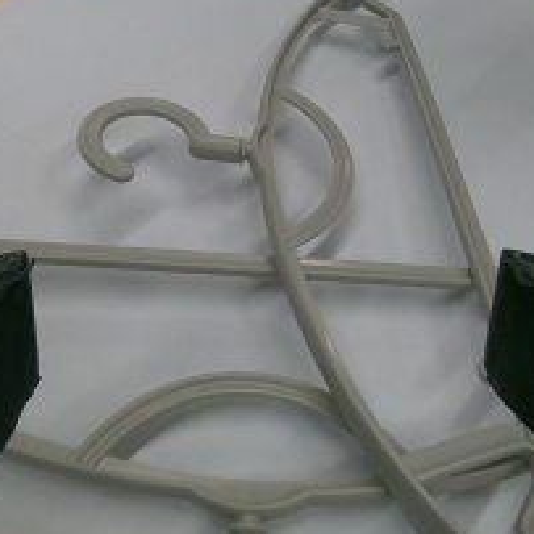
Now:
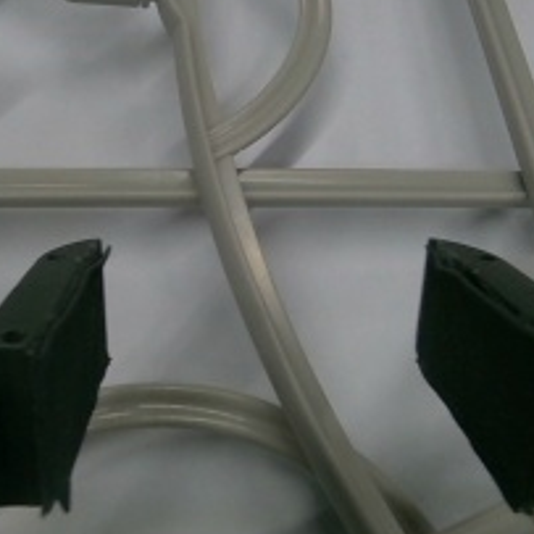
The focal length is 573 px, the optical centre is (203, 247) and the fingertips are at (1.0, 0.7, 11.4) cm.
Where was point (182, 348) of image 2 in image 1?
[263, 361]
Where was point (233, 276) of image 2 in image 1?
[299, 317]
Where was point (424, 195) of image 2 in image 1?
[411, 279]
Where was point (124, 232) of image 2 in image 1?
[225, 293]
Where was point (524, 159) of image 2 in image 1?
[473, 261]
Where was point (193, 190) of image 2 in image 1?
[272, 267]
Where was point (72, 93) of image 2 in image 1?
[191, 212]
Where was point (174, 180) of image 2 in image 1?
[259, 261]
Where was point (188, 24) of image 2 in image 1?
[268, 173]
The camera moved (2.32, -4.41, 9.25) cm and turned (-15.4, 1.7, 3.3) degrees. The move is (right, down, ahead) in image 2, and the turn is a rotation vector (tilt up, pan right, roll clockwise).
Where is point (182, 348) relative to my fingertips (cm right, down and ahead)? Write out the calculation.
Match in image 1: (263, 361)
Lens distortion: small
With the camera's turn undone = (263, 361) rotated by (15.4, -1.7, -3.3) degrees = (247, 202)
Parallax in y = 202 - 348 = -146 px
Pixels from centre = 202 - 247 = -45 px
Depth = (focal length * move down - pixels from centre * move ahead) / parallax = (573 * (-4.41) - (-45) * 9.25) / (-146) = (-2526.93 - (-416.25)) / (-146) = -2110.68 / (-146) = 14.5 cm
Right of the camera = (x - centre x) * depth / focal length = (182 - 203) * 14.5 / 573 = -0.5 cm
Down from the camera = (y - centre y) * depth / focal length = (348 - 247) * 14.5 / 573 = 2.6 cm
Offset = (right, down, depth) - fingertips = (-0.5, 2.6, 14.5) - (1.0, 0.7, 11.4) = (-1.5, 1.9, 3.1) cm
If I closed now, would that point be between the fingertips? no
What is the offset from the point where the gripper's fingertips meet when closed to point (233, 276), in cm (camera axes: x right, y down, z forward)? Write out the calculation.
Match in image 1: (299, 317)
Lens distortion: small
With the camera's turn undone = (299, 317) rotated by (15.4, -1.7, -3.3) degrees = (281, 157)
Parallax in y = 157 - 276 = -119 px
Pixels from centre = 157 - 247 = -90 px
Depth = (focal length * move down - pixels from centre * move ahead) / parallax = (573 * (-4.41) - (-90) * 9.25) / (-119) = (-2526.93 - (-832.5)) / (-119) = -1694.43 / (-119) = 14.2 cm
Right of the camera = (x - centre x) * depth / focal length = (233 - 203) * 14.2 / 573 = 0.7 cm
Down from the camera = (y - centre y) * depth / focal length = (276 - 247) * 14.2 / 573 = 0.7 cm
Offset = (right, down, depth) - fingertips = (0.7, 0.7, 14.2) - (1.0, 0.7, 11.4) = (-0.3, 0.0, 2.8) cm
If I closed now, would that point be between the fingertips? no
